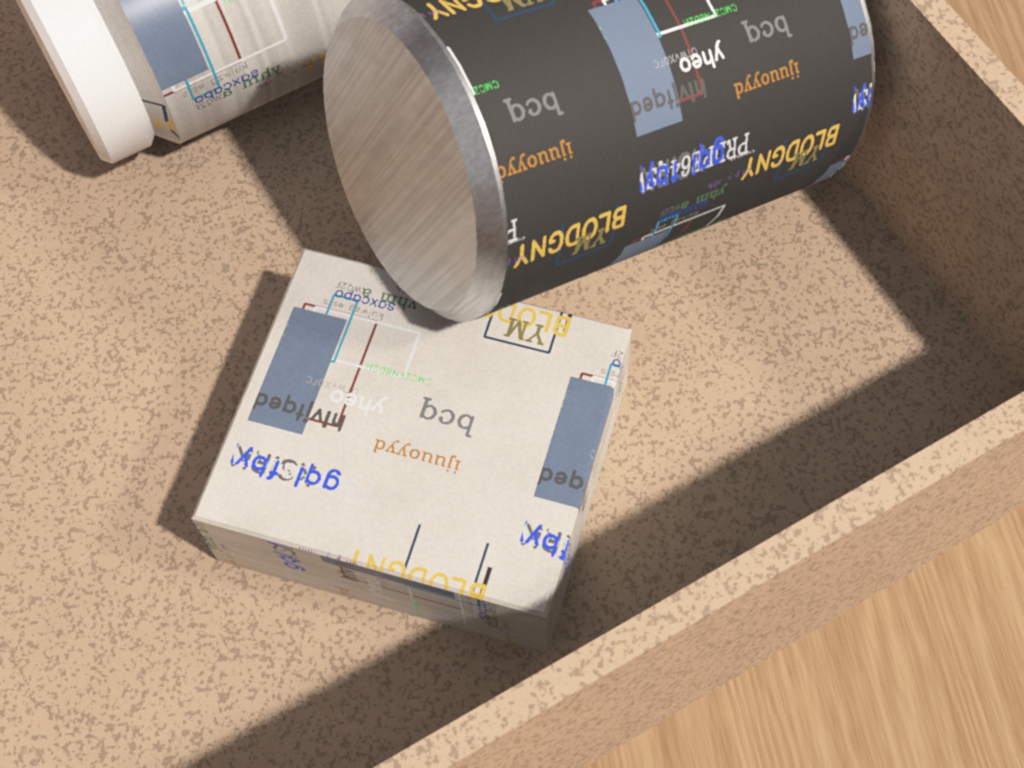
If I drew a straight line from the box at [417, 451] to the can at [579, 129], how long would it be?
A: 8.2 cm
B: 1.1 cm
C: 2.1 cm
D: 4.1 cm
A
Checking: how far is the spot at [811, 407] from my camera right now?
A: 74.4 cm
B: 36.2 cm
B
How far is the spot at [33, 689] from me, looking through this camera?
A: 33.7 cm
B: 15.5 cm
A
